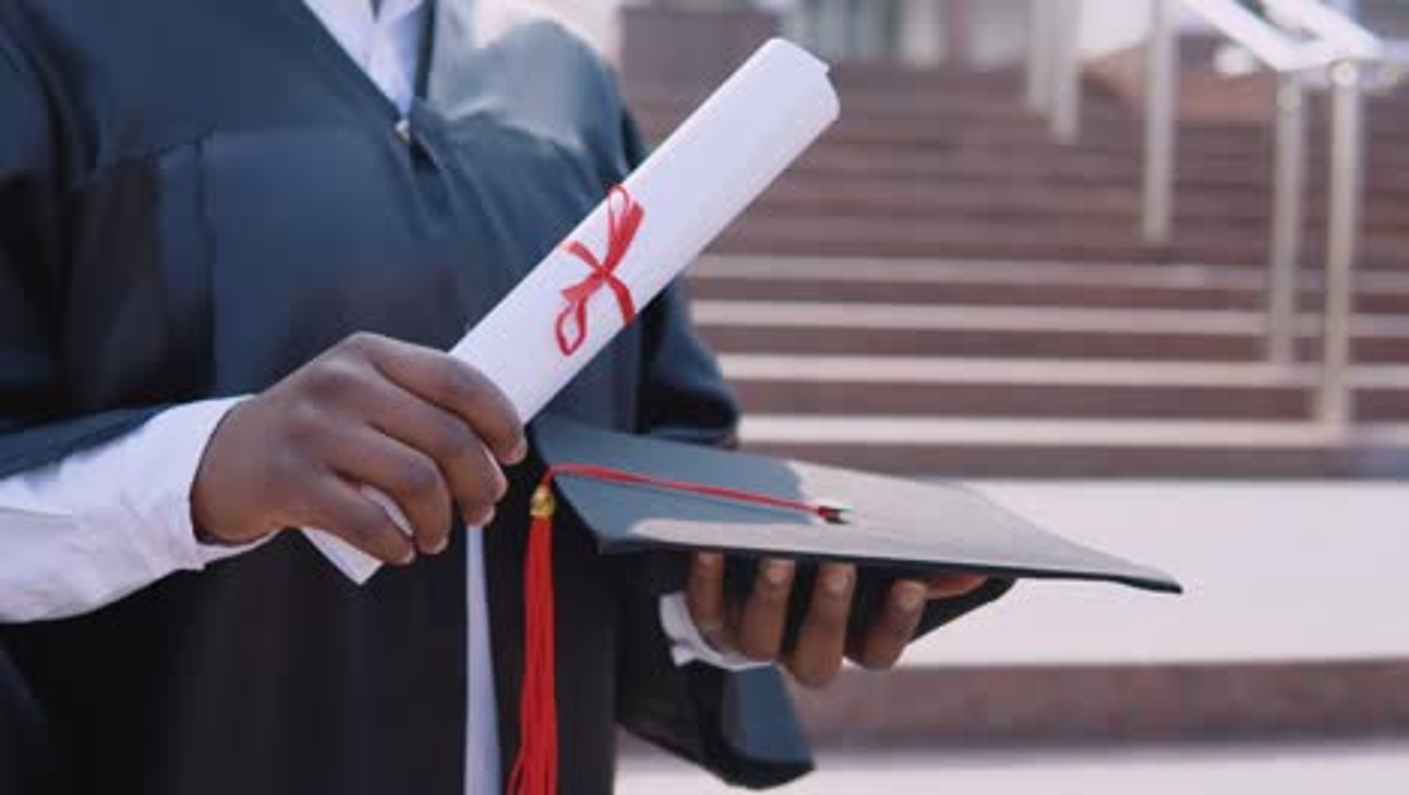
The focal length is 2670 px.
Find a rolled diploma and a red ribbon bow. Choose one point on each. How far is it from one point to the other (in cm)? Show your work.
Rolled diploma: pixel (663, 239), depth ~ 116.4 cm
Red ribbon bow: pixel (600, 272), depth ~ 115.3 cm
Offset in the image plane ~ 3.1 cm
Depth offset = 116.4 - 115.3 = 1.1 cm
Distance = sqrt(offset in the image plane**2 + depth offset**2) = sqrt(3.1**2 + 1.1**2) = 3.3 cm
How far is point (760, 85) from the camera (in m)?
1.172
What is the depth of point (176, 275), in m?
1.176
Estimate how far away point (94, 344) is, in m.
1.178
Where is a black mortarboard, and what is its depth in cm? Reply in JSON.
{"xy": [802, 531], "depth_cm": 114.4}
